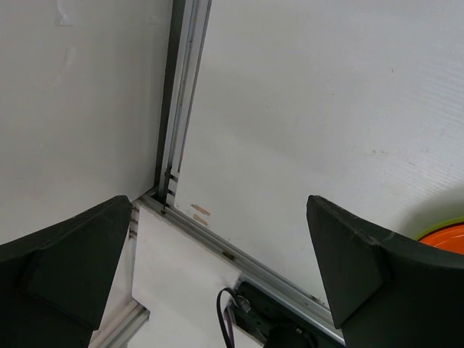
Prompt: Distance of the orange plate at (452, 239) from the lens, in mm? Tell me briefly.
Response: Somewhere near 241 millimetres.

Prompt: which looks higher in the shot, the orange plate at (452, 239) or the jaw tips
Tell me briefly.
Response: The jaw tips are higher in the shot.

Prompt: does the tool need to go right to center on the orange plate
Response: yep

